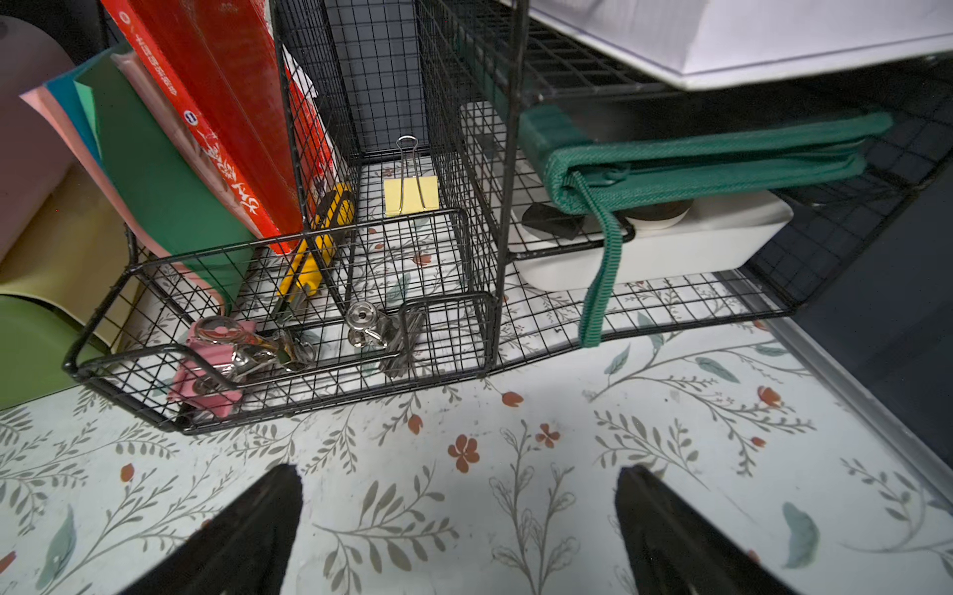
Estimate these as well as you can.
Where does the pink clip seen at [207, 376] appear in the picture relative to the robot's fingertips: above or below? Above
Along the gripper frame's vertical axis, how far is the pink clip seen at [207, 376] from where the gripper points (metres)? Down 0.031m
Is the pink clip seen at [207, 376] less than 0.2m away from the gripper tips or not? Yes
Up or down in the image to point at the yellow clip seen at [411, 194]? Up
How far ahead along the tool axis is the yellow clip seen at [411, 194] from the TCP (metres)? 0.257m
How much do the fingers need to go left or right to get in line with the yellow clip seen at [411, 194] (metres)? Left 0.050m
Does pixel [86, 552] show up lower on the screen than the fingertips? Yes
